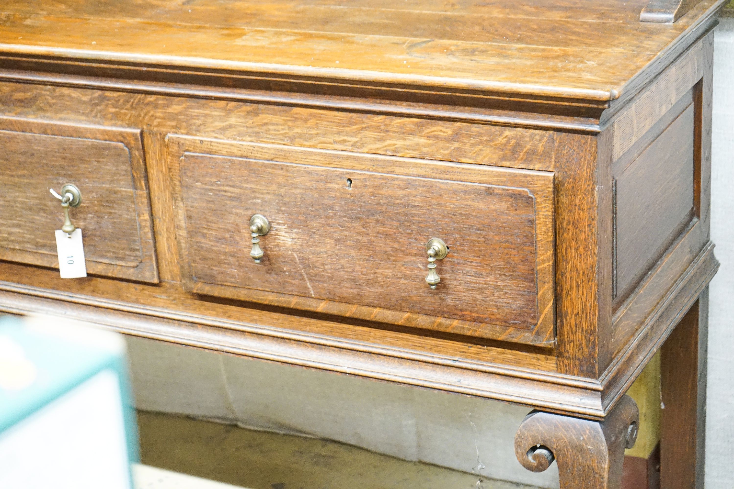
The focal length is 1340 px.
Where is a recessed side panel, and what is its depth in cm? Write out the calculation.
Pixel: (652, 202)
Edges: (617, 303), (689, 104)
Span in the image = sqrt((689 - 617)^2 + (303 - 104)^2) = 212 px
Real span: about 25.6 cm
Depth = focal length * real span / span in the image = 1340 * 25.6 / 212 = 161.8 cm
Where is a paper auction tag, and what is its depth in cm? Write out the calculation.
Pixel: (70, 254)
Edges: (66, 233), (74, 278)
Span in the image = sqrt((74 - 66)^2 + (278 - 233)^2) = 46 px
Real span: about 5.8 cm
Depth = focal length * real span / span in the image = 1340 * 5.8 / 46 = 169.0 cm
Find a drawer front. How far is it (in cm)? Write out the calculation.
Pixel: (368, 235)
Edges: (177, 203), (553, 267)
Span in the image = sqrt((553 - 177)^2 + (267 - 203)^2) = 381 px
Real span: about 43.5 cm
Depth = focal length * real span / span in the image = 1340 * 43.5 / 381 = 153.0 cm
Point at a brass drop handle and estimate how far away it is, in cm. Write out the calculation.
Pixel: (434, 255)
Edges: (431, 288), (437, 238)
Span in the image = sqrt((437 - 431)^2 + (288 - 238)^2) = 50 px
Real span: about 5.7 cm
Depth = focal length * real span / span in the image = 1340 * 5.7 / 50 = 152.8 cm
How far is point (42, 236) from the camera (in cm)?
172.8
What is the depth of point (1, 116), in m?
1.698
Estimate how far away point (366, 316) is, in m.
1.571
